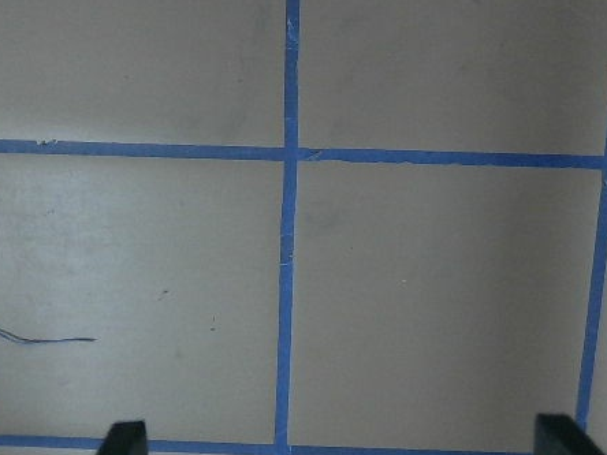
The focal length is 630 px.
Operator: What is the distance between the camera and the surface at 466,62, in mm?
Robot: The depth is 458 mm.
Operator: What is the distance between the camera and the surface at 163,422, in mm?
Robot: The depth is 515 mm.
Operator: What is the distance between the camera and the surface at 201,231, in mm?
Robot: The depth is 484 mm.
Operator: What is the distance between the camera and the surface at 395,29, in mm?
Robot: The depth is 453 mm.
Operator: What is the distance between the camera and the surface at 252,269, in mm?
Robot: The depth is 490 mm.
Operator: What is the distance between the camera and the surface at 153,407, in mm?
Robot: The depth is 512 mm.
